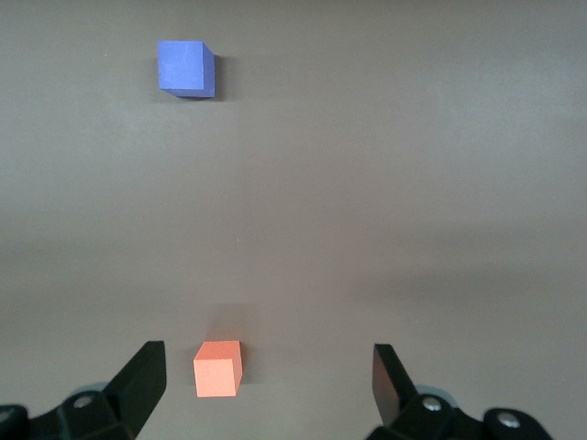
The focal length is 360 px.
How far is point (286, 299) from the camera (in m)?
0.582
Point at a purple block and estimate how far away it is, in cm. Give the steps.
Location: (185, 68)
Opposite edges: (158, 69), (215, 69)
Apparent span = 215 − 158 = 57 px
Real span ≈ 7.8 cm
Depth = focal length × real span ÷ apparent span = 360 × 7.8 ÷ 57 = 49.3 cm
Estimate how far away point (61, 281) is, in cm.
58.1
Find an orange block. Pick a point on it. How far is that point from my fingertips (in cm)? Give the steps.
Where the fingertips would meet: at (272, 350), depth ≈ 16.4 cm
Orange block: at (217, 368), depth ≈ 54.0 cm
Ahead = object depth − fingertip depth = 54.0 − 16.4 = 37.6 cm
Right of the fingertips ≈ -10.8 cm
Down from the fingertips ≈ 16.6 cm
Total distance = √(ahead² + right² + down²) = √(37.6² + (-10.8)² + 16.6²) = 42.5 cm
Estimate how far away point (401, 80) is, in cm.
51.7
